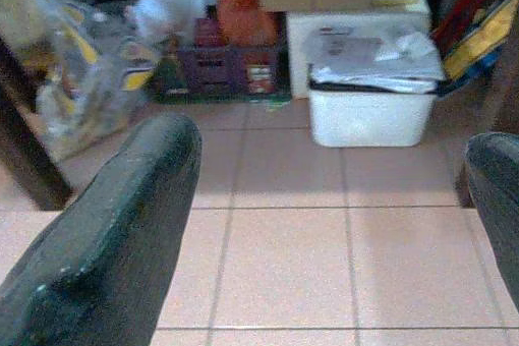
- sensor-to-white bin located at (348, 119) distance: 992 mm
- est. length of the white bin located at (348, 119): 276 mm
